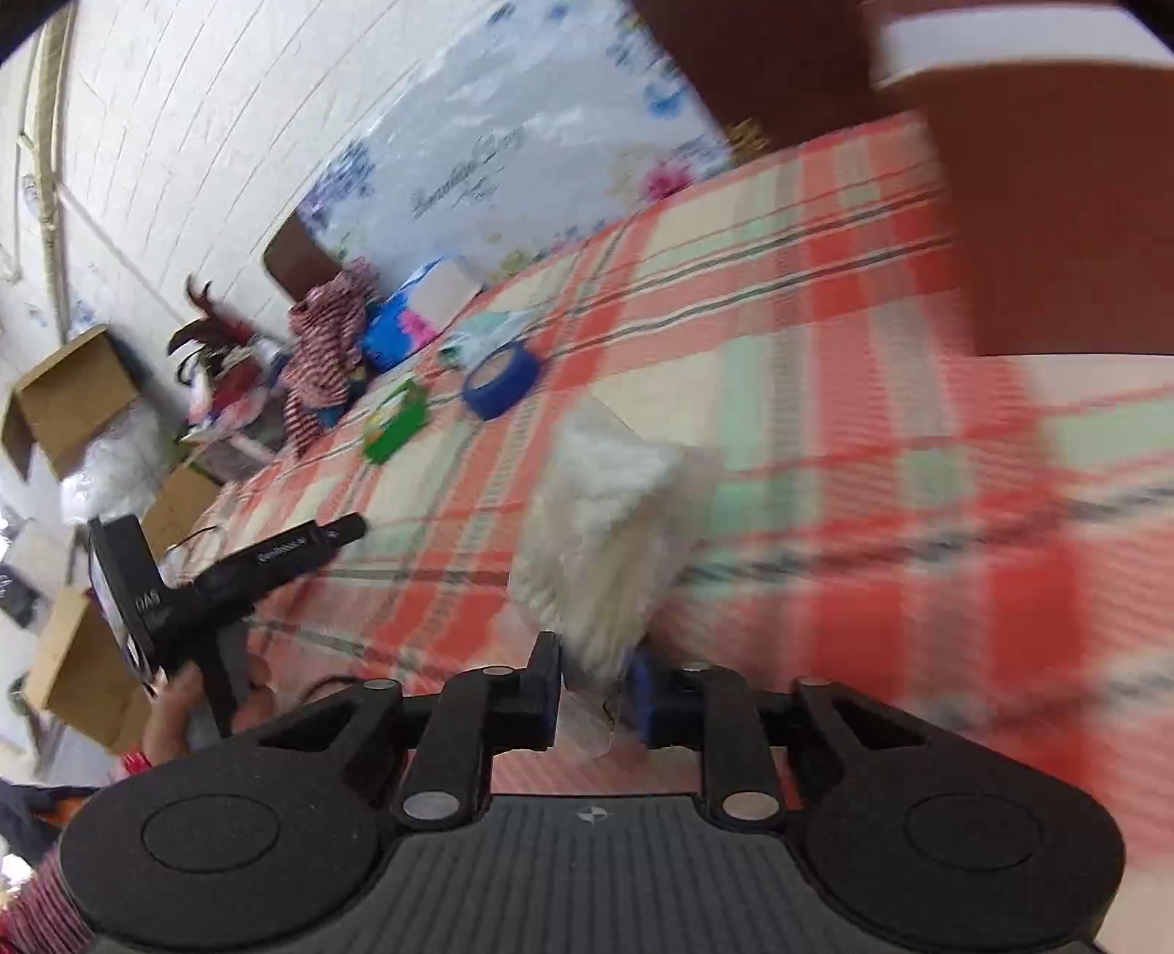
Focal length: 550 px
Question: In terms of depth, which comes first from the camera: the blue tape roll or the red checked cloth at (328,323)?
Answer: blue tape roll

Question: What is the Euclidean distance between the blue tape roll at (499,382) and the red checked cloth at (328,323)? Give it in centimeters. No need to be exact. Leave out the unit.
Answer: 39

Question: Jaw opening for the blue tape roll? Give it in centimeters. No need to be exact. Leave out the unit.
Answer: 5

